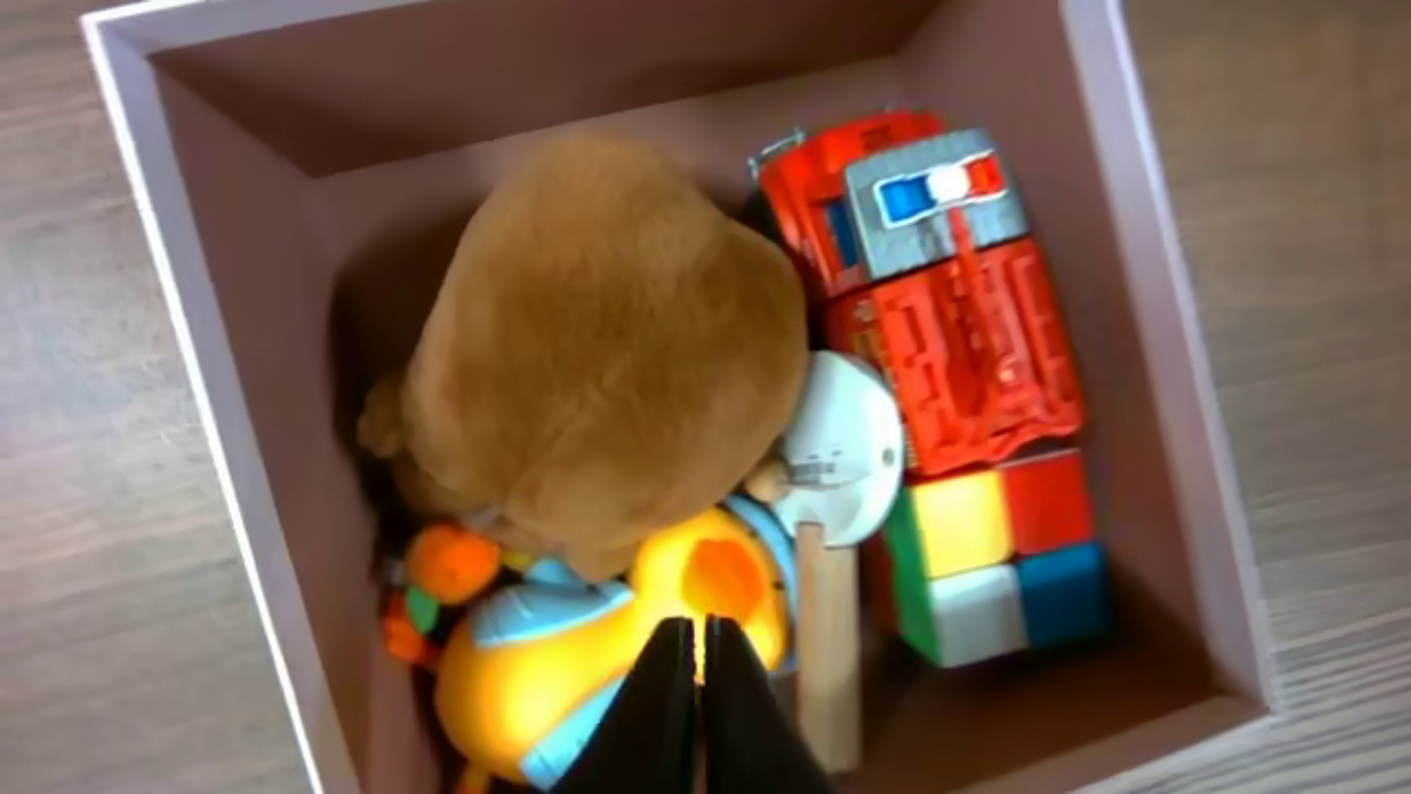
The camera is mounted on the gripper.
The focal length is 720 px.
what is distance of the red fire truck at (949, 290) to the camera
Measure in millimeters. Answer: 165 millimeters, roughly.
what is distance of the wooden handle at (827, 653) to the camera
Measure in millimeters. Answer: 176 millimeters, roughly.
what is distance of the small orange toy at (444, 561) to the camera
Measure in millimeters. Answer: 175 millimeters, roughly.
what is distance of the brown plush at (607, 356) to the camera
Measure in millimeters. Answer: 152 millimeters, roughly.
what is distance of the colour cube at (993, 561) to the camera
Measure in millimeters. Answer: 180 millimeters, roughly.
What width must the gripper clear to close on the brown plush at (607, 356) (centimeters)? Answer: Something like 8.6 centimeters.
